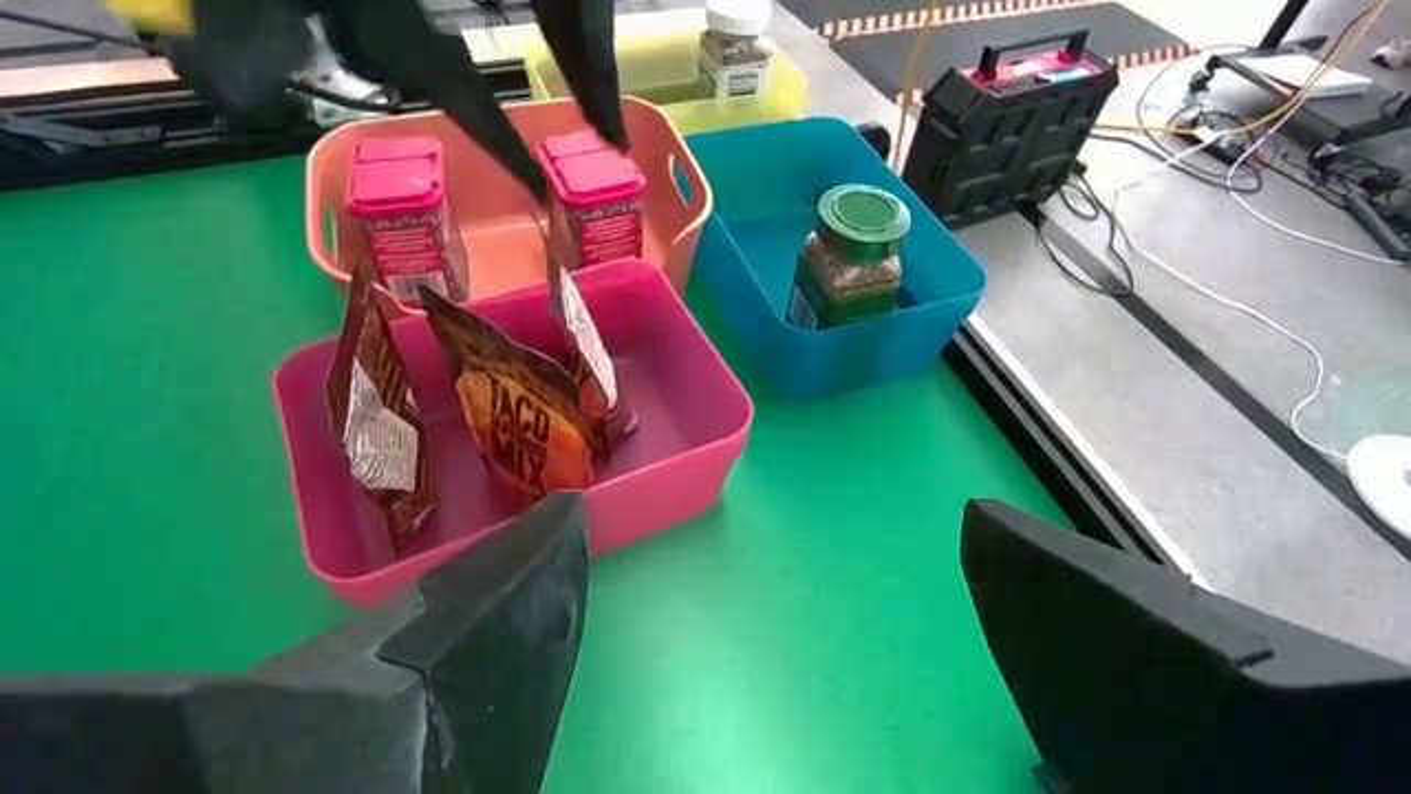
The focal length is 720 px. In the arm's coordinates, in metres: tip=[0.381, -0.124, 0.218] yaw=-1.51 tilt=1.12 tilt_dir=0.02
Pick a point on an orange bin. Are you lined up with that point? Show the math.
Orange bin: pixel (501, 223)
Going straight down, the gripper lands: below the image
Offset right in the image ≈ -0.141 m
Offset up in the image ≈ 0.357 m
Image right, in the arm's axes = (cos(yaw), sin(yaw)) = (cos(-1.51), sin(-1.51)) = (0.061, -0.998)
Image up, in the arm's axes = (-sin(yaw), cos(yaw)) = (0.998, 0.061)
Move = offset right · image right + offset up · image up = -0.141 · (0.061, -0.998) + 0.357 · (0.998, 0.061) = (0.348, 0.162) m
New position = tip + move = (0.381, -0.124) + (0.348, 0.162) = (0.729, 0.038) m
Length of the move = √(0.348² + 0.162²) = 0.384 m
Lined up (within 0.02 m)? 0.384 ≥ 0.02, so no
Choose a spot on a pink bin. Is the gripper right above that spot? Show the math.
Pink bin: pixel (658, 484)
Going straight down, the gripper lands: below the image
Offset right in the image ≈ -0.022 m
Offset up in the image ≈ 0.125 m
Image right, in the arm's axes = (cos(yaw), sin(yaw)) = (cos(-1.51), sin(-1.51)) = (0.061, -0.998)
Image up, in the arm's axes = (-sin(yaw), cos(yaw)) = (0.998, 0.061)
Move = offset right · image right + offset up · image up = -0.022 · (0.061, -0.998) + 0.125 · (0.998, 0.061) = (0.123, 0.030) m
New position = tip + move = (0.381, -0.124) + (0.123, 0.030) = (0.504, -0.094) m
Length of the move = √(0.123² + 0.030²) = 0.127 m
Lined up (within 0.02 m)? 0.127 ≥ 0.02, so no
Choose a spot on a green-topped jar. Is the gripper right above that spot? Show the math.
Green-topped jar: pixel (849, 261)
Going straight down, the gripper lands: below the image
Offset right in the image ≈ 0.064 m
Offset up in the image ≈ 0.229 m
Image right, in the arm's axes = (cos(yaw), sin(yaw)) = (cos(-1.51), sin(-1.51)) = (0.061, -0.998)
Image up, in the arm's axes = (-sin(yaw), cos(yaw)) = (0.998, 0.061)
Move = offset right · image right + offset up · image up = 0.064 · (0.061, -0.998) + 0.229 · (0.998, 0.061) = (0.232, -0.050) m
New position = tip + move = (0.381, -0.124) + (0.232, -0.050) = (0.613, -0.174) m
Length of the move = √(0.232² + (-0.050)²) = 0.237 m
Lined up (within 0.02 m)? 0.237 ≥ 0.02, so no
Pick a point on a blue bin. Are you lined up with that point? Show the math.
Blue bin: pixel (772, 164)
Going straight down, the gripper lands: below the image
Offset right in the image ≈ 0.042 m
Offset up in the image ≈ 0.401 m
Image right, in the arm's axes = (cos(yaw), sin(yaw)) = (cos(-1.51), sin(-1.51)) = (0.061, -0.998)
Image up, in the arm's axes = (-sin(yaw), cos(yaw)) = (0.998, 0.061)
Move = offset right · image right + offset up · image up = 0.042 · (0.061, -0.998) + 0.401 · (0.998, 0.061) = (0.403, -0.017) m
New position = tip + move = (0.381, -0.124) + (0.403, -0.017) = (0.784, -0.141) m
Length of the move = √(0.403² + (-0.017)²) = 0.403 m
Lined up (within 0.02 m)? 0.403 ≥ 0.02, so no
